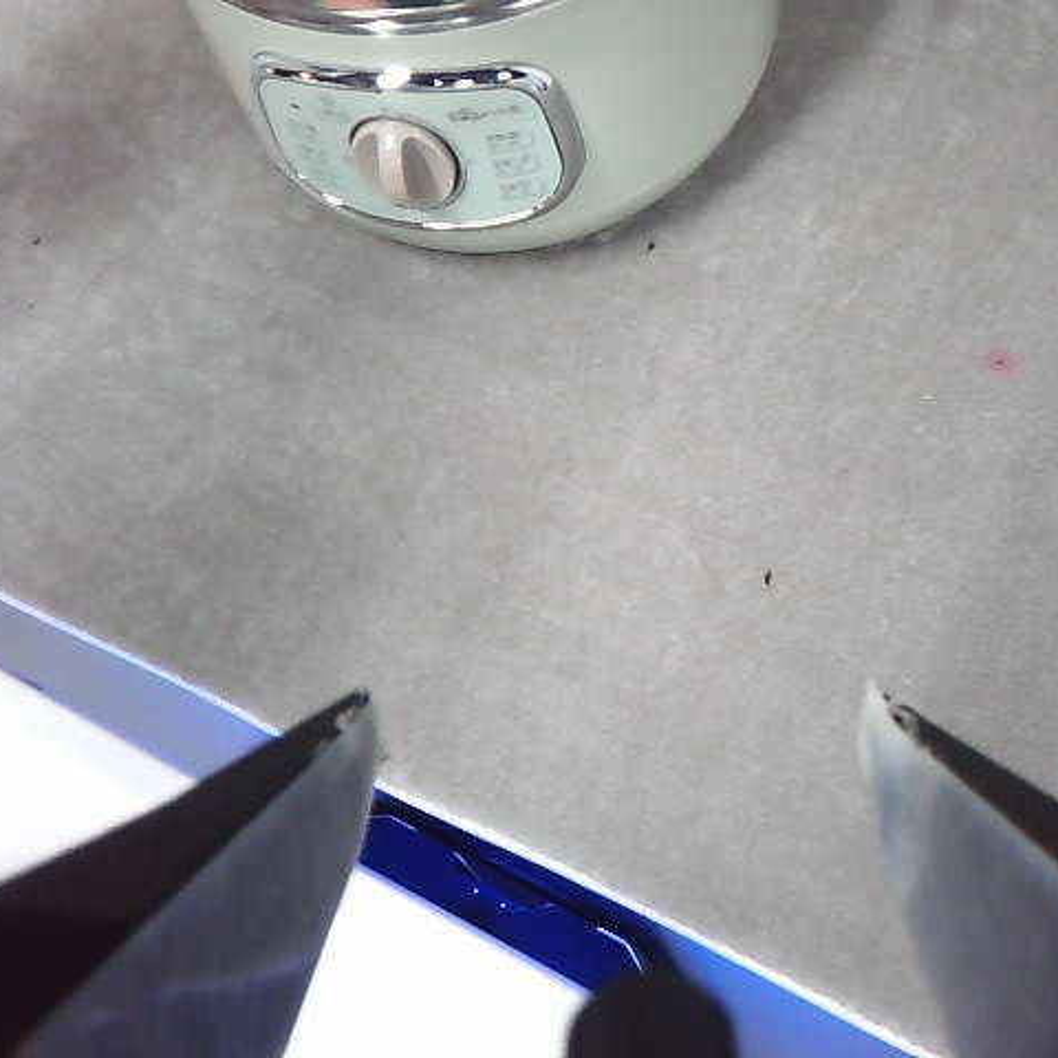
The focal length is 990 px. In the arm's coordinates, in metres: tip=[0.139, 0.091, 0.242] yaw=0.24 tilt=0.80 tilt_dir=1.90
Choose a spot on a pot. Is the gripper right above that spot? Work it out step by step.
Pot: at (490, 91)
Spot straight below the gripper: (693, 873)
Offset right in the image: about -0.061 m
Offset up in the image: about 0.243 m
Image right, in the arm's axes = (cos(yaw), sin(yaw)) = (cos(0.24), sin(0.24)) = (0.971, 0.238)
Image up, in the arm's axes = (-sin(yaw), cos(yaw)) = (-0.238, 0.971)
Move = offset right * image right + offset up * image up = -0.061 * (0.971, 0.238) + 0.243 * (-0.238, 0.971) = (-0.117, 0.221) m
New position = tip + move = (0.139, 0.091) + (-0.117, 0.221) = (0.022, 0.312) m
Length of the move = sqrt((-0.117)^2 + 0.221^2) = 0.250 m
Lined up (within 0.02 m)? 0.250 >= 0.02, so no
